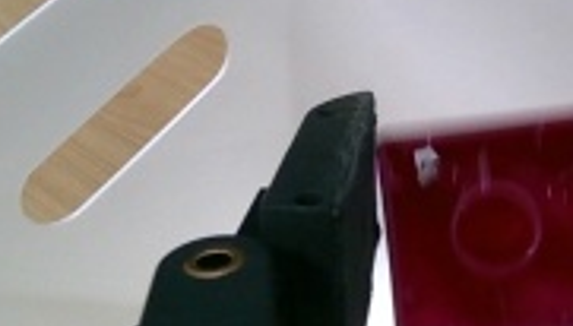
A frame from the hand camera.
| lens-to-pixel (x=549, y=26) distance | 7.5 in |
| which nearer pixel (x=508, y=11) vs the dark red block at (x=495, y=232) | the dark red block at (x=495, y=232) |
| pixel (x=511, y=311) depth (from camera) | 3.7 in |
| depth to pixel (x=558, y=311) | 3.6 in |
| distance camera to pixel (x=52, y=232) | 9.2 in |
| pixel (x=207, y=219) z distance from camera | 10.9 in |
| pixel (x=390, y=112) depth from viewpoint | 11.4 in |
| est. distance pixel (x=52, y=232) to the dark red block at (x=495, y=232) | 6.7 in |
